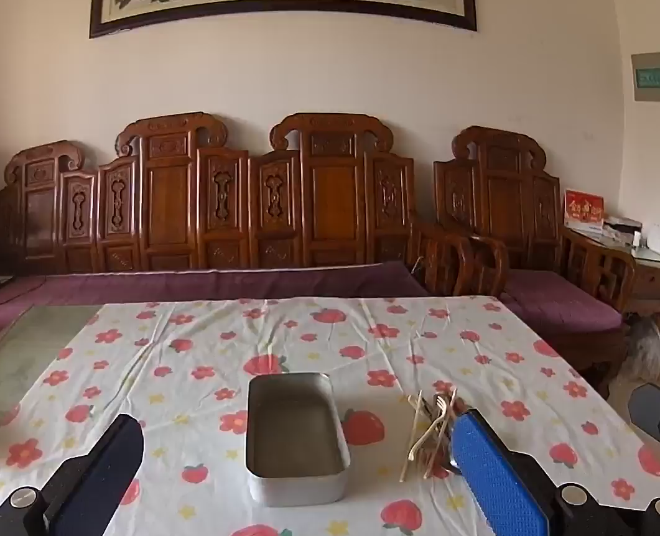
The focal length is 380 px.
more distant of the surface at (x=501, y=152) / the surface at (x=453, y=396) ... the surface at (x=501, y=152)
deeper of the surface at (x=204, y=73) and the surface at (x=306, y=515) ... the surface at (x=204, y=73)
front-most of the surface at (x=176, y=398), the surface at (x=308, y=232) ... the surface at (x=176, y=398)
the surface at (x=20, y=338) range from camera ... 69.8 centimeters
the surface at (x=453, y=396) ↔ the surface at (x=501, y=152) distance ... 143.2 centimeters
